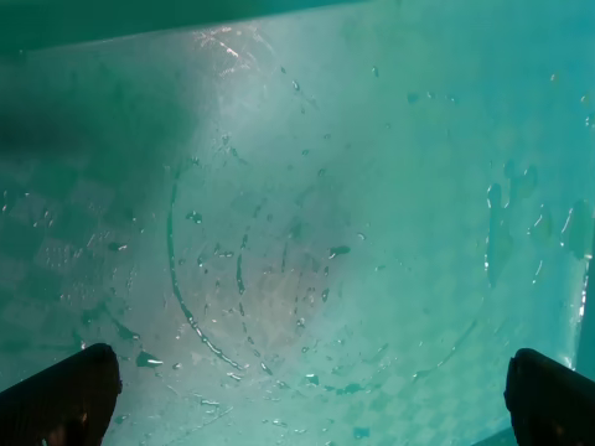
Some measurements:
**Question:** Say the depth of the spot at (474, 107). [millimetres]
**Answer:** approx. 178 mm

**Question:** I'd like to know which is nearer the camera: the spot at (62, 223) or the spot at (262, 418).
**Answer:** the spot at (62, 223)

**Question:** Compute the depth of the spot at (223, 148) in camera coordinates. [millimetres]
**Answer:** approx. 152 mm

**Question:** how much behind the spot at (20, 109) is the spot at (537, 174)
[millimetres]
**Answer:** approx. 70 mm

